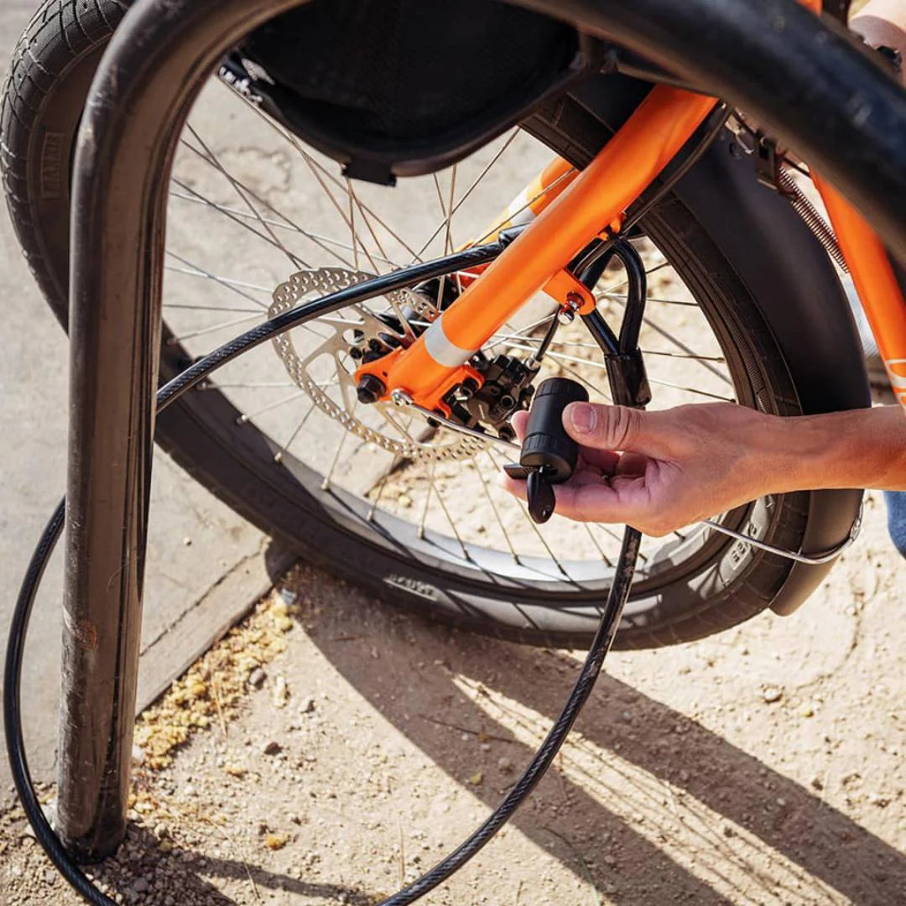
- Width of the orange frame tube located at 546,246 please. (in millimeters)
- 35 millimeters
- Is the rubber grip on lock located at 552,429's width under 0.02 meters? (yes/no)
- no
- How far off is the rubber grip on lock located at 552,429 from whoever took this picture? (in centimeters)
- 108.2 centimeters
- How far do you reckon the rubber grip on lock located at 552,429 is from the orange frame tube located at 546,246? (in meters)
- 0.122 meters
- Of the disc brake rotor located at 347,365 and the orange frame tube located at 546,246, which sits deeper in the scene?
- the disc brake rotor
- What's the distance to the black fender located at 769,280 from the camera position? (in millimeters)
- 1100 millimeters
